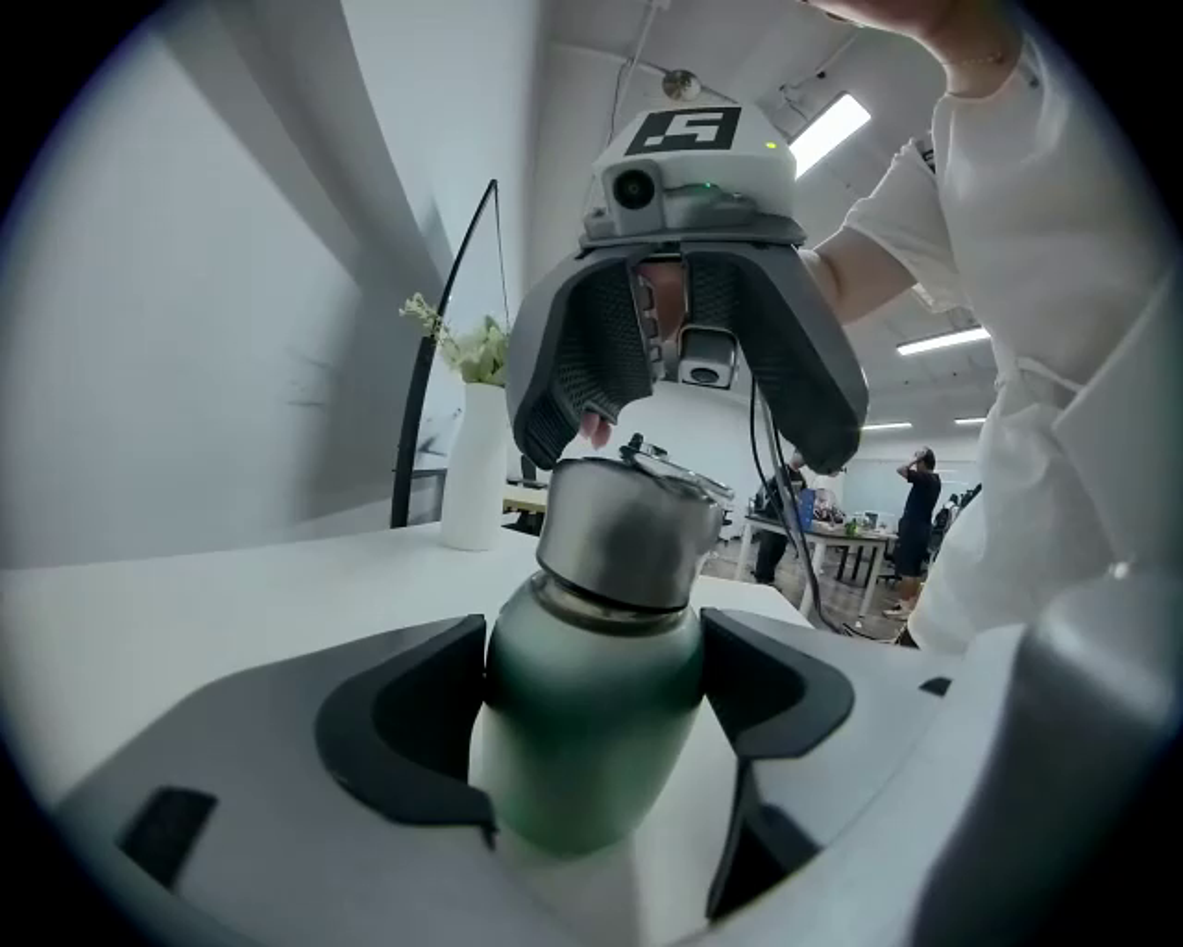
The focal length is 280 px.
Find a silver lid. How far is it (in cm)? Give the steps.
Pixel: (629, 529)
Opposite edges: (609, 601), (644, 469)
Apparent size = √((644 - 609)² + (601 - 469)²) = 137 px
Physical size ≈ 3.9 cm
Distance from the camera = focal length · physical size / apparent size = 280 · 3.9 / 137 = 8.0 cm
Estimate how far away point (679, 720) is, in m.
0.074
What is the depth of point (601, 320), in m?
0.119
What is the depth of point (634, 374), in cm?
15.6
